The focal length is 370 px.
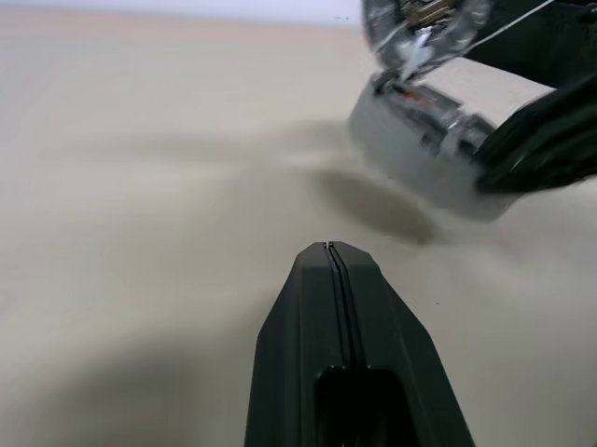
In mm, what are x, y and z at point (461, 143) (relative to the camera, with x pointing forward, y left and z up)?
(159, -72, 35)

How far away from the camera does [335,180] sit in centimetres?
23.6

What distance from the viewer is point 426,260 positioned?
18.6 centimetres

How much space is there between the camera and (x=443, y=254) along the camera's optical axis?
191 mm

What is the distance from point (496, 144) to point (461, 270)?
0.217ft

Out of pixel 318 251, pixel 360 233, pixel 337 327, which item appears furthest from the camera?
pixel 360 233

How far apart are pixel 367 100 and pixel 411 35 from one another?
35 mm

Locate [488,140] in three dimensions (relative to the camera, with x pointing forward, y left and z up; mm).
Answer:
(152, -81, 36)

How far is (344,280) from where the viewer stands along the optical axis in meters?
0.073

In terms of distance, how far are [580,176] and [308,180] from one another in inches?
5.45

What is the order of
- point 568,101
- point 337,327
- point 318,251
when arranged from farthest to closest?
point 568,101 → point 318,251 → point 337,327

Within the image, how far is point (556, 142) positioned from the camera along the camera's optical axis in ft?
0.439

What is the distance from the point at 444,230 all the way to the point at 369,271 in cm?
15.0

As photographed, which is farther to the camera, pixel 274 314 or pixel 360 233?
pixel 360 233

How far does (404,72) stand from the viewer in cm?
17.6

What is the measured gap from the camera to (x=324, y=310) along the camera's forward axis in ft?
0.217

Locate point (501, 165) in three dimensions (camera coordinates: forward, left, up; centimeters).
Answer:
(14.6, -8.3, 2.4)

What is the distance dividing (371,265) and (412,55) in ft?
0.437

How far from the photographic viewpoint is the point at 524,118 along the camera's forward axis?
0.140m

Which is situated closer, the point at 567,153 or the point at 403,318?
the point at 403,318

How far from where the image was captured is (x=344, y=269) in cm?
7.5

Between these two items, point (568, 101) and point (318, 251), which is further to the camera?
point (568, 101)
